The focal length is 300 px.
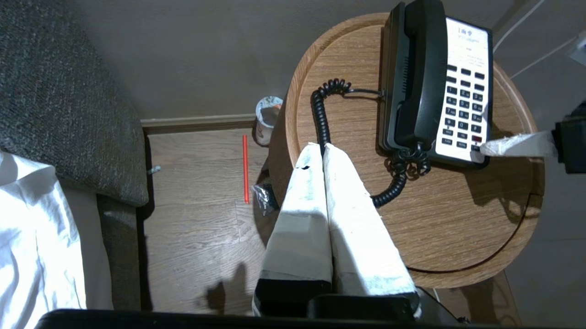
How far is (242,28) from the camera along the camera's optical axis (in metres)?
0.566

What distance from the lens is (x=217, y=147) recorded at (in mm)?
989

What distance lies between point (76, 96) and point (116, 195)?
0.222 metres

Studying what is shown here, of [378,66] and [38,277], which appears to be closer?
[38,277]

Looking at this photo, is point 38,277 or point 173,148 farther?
point 173,148

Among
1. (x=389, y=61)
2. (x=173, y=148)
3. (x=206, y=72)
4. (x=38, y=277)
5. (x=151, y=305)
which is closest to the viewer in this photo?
(x=38, y=277)

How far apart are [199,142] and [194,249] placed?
1.126 ft

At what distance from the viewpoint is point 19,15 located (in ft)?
0.994

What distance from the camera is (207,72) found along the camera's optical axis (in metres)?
0.690

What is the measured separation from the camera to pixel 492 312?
103.9 centimetres

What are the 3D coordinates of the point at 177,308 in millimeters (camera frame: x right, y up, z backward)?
(-324, -395, -820)

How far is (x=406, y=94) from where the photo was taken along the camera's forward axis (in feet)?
1.227

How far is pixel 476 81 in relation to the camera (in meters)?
0.405

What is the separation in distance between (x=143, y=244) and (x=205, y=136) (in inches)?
15.09

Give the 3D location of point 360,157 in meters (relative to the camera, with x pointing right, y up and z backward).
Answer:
(0.088, 0.014, -0.390)

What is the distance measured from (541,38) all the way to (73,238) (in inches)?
42.09

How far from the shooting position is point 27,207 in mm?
284
